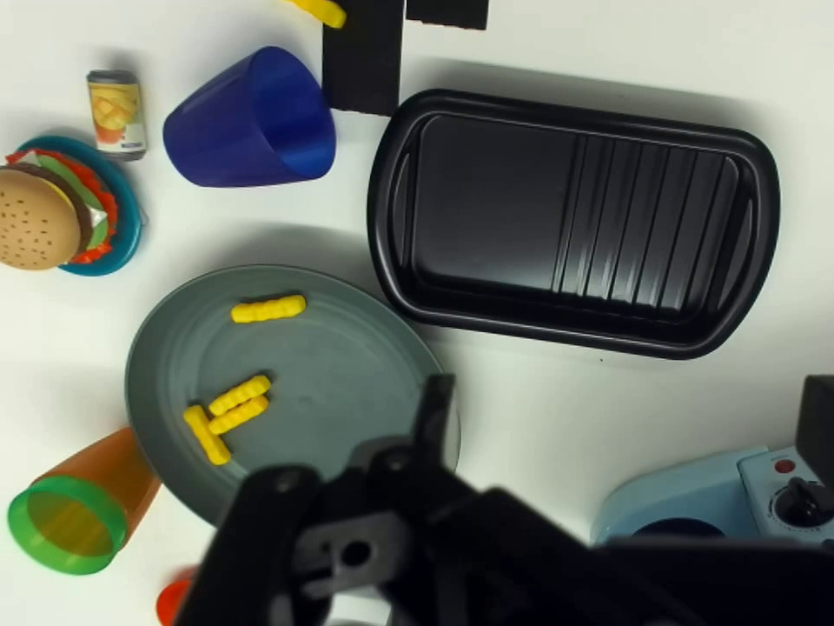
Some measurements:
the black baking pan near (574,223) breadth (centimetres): 14.9
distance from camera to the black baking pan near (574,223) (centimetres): 42.3
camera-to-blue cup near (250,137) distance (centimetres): 36.7
